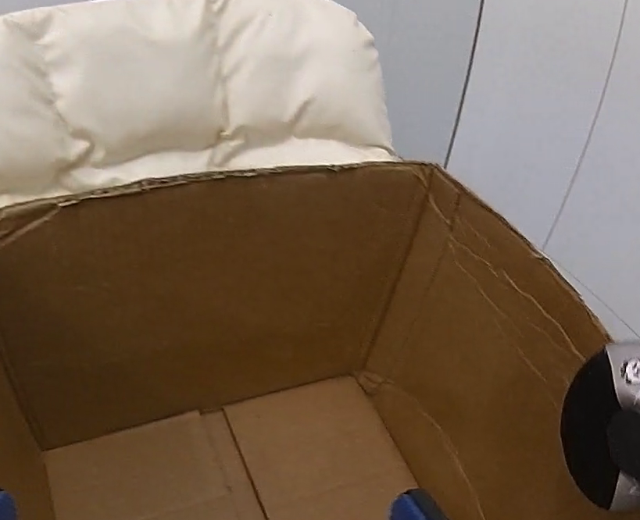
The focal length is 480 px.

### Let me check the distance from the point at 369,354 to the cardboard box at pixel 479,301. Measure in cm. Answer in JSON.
{"estimate_cm": 14.2}

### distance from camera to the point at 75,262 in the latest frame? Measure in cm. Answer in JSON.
{"estimate_cm": 22.9}

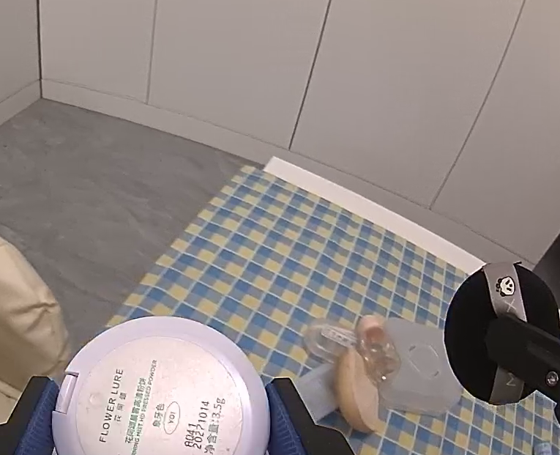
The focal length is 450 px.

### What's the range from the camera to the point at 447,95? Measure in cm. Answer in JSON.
{"estimate_cm": 112.8}

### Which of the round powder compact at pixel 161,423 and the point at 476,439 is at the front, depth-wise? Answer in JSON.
{"estimate": "round powder compact at pixel 161,423"}

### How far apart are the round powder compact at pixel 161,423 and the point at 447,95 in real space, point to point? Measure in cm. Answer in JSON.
{"estimate_cm": 121.0}

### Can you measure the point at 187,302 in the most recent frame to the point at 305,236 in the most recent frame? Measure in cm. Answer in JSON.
{"estimate_cm": 16.3}

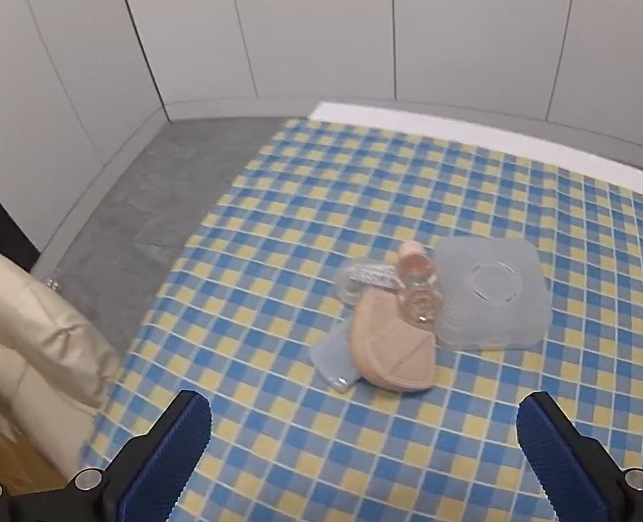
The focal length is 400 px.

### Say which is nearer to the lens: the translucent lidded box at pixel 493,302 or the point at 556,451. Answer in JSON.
{"estimate": "point at 556,451"}

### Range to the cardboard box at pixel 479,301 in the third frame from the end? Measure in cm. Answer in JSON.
{"estimate_cm": 30.5}

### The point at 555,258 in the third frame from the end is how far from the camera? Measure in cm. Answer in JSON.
{"estimate_cm": 137.6}

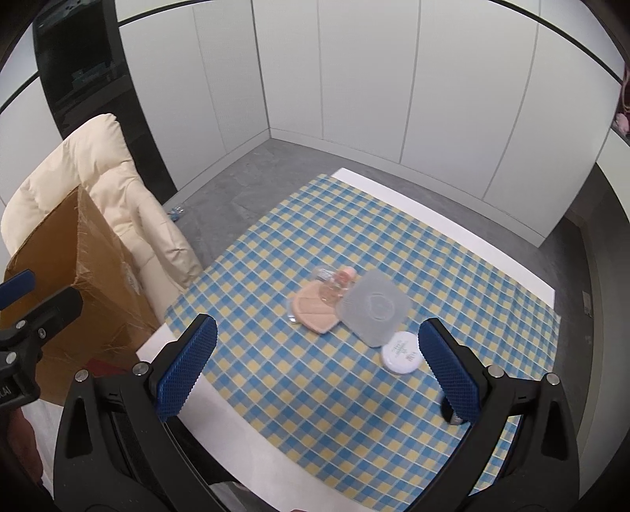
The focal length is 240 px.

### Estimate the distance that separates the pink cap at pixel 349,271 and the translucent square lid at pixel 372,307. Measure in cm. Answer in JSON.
{"estimate_cm": 5.9}

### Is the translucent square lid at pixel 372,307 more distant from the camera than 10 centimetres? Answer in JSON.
{"estimate": true}

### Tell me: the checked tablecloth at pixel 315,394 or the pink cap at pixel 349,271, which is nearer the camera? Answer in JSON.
{"estimate": "checked tablecloth"}

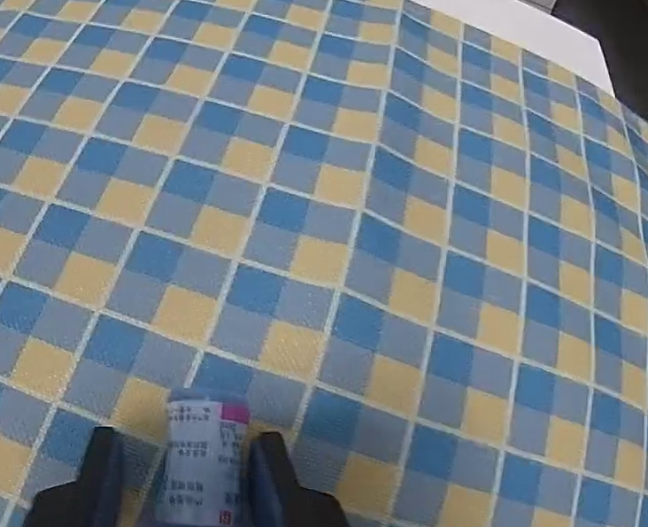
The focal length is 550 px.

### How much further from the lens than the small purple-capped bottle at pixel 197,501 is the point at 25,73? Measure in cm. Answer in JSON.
{"estimate_cm": 6.5}

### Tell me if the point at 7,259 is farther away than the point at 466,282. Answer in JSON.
{"estimate": false}

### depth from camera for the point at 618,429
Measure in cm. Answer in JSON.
{"estimate_cm": 15.4}

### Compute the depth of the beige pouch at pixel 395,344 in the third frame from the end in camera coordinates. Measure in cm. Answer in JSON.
{"estimate_cm": 22.1}

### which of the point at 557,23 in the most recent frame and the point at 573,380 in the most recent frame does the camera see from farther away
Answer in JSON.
{"estimate": "point at 557,23 in the most recent frame"}

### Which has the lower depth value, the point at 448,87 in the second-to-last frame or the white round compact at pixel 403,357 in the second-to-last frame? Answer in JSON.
{"estimate": "white round compact at pixel 403,357 in the second-to-last frame"}

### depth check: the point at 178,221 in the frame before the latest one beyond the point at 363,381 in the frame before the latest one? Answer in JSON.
{"estimate": true}

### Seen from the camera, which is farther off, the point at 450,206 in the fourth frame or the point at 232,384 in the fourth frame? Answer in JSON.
{"estimate": "point at 450,206 in the fourth frame"}

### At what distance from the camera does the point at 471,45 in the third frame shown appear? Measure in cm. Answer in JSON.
{"estimate_cm": 92.2}

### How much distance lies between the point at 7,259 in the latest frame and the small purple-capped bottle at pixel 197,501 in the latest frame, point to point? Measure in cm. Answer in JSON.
{"estimate_cm": 8.8}

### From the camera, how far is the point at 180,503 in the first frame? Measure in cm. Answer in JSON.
{"estimate_cm": 30.0}

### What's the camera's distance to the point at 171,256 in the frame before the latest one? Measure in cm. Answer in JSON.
{"estimate_cm": 34.2}

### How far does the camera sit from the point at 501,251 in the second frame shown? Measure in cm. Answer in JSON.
{"estimate_cm": 136.0}

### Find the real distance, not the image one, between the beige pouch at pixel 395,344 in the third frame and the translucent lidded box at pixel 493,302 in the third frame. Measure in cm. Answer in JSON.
{"estimate_cm": 7.3}

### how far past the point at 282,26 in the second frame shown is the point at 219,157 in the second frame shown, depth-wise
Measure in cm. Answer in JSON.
{"estimate_cm": 25.3}

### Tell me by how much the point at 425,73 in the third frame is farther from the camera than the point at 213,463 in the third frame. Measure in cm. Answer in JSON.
{"estimate_cm": 81.7}

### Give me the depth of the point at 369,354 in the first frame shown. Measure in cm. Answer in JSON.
{"estimate_cm": 41.9}

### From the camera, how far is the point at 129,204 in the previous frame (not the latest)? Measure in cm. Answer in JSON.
{"estimate_cm": 42.7}

